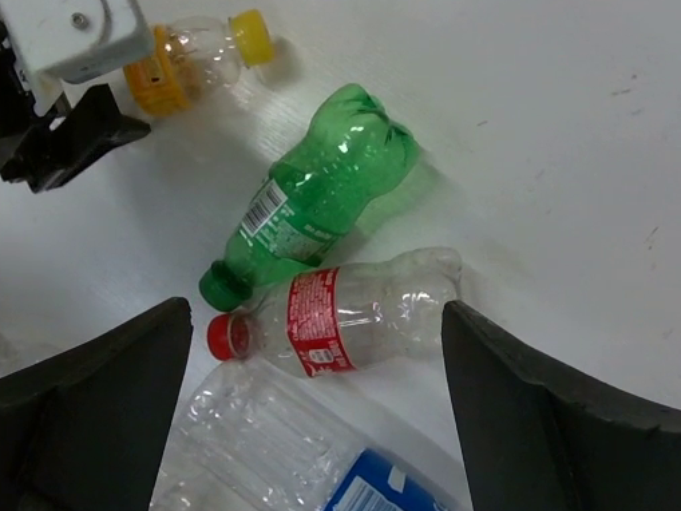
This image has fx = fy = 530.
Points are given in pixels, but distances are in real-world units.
I'm wondering how far the point at (76, 138) is from the point at (596, 503). No need to be exact. 26 cm
For this image, determine the depth of the point at (76, 138). No need to be exact. 25 cm
What distance separates the point at (541, 110) from the point at (622, 167)? No need to be exact. 6 cm
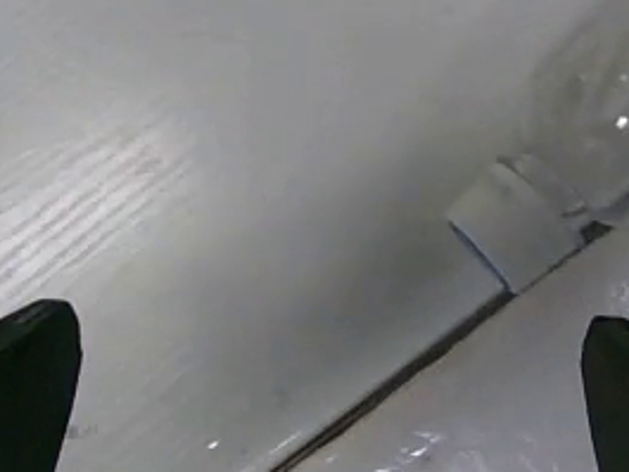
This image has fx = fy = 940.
I'm wondering how far the point at (544, 79) is from the point at (577, 252). No need to be exact. 5 cm
For this image, determine the depth of the point at (577, 252). No need to be exact. 28 cm
What distance separates the point at (198, 152) from the point at (53, 134)? No need to be exact. 4 cm
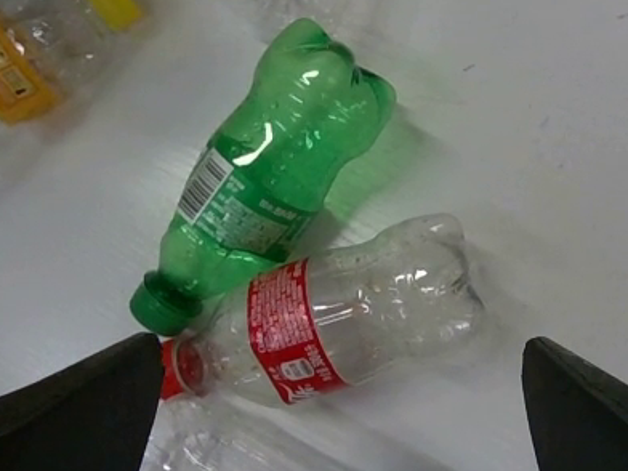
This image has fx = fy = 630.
I'm wondering how far the point at (380, 207) is from the point at (446, 84). No need to be exact. 7 cm
For this image, determine the depth of the point at (330, 276). No need to be exact. 26 cm
What distance separates the point at (511, 377) from the point at (233, 180)? No need to be exact. 16 cm
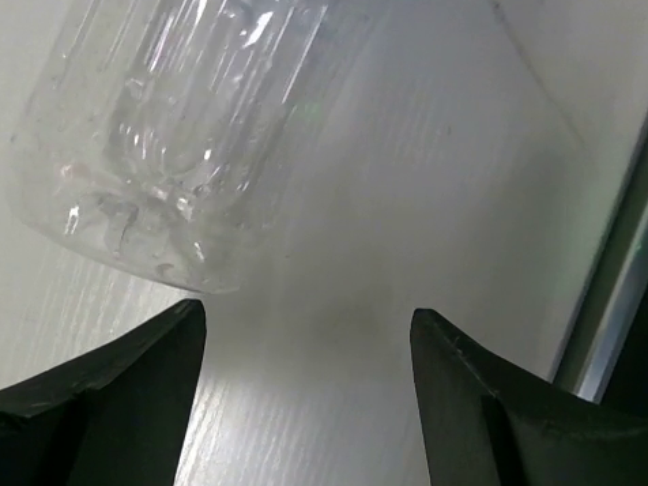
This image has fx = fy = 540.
I'm wondering how far the point at (550, 57) is from the point at (388, 147). No need to be exact. 6 cm
For this image, determine the depth of the point at (388, 147). No need to be exact. 17 cm
What distance separates the point at (313, 115) from the point at (159, 10)? No need to be exact. 6 cm
